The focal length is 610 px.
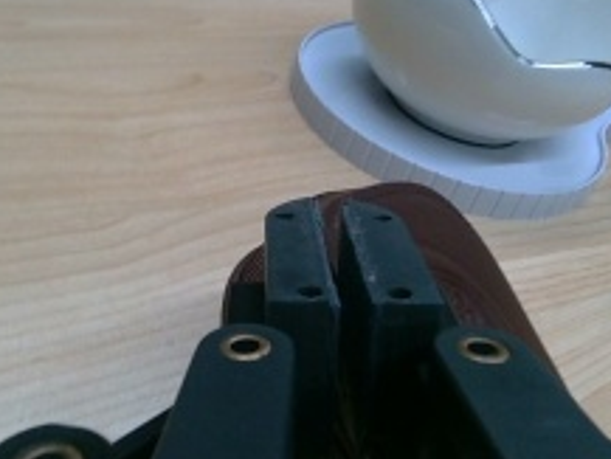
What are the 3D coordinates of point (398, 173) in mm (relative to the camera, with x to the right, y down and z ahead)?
(41, -25, 272)

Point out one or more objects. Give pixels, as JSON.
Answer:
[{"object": "brown pouch", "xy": [480, 271]}]

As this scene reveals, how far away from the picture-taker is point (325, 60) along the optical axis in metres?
0.32

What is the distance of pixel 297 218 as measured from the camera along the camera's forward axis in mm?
108

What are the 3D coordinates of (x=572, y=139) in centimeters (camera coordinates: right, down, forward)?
(13.9, -4.7, 32.5)

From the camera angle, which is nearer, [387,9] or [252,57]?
[387,9]

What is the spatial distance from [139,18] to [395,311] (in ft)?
0.99

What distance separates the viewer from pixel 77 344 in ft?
0.57

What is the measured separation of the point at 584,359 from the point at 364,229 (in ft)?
0.54

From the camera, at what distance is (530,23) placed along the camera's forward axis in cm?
32.7

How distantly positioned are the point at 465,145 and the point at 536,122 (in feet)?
0.11

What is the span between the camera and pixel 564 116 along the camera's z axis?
265 mm

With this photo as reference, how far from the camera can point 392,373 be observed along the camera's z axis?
0.08 m

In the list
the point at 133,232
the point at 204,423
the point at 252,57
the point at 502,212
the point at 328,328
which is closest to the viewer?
the point at 204,423

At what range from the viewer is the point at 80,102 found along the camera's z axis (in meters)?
0.26

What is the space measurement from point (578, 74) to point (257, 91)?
14.5 cm

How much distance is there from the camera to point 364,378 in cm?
8.2

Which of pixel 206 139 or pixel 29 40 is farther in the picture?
pixel 29 40
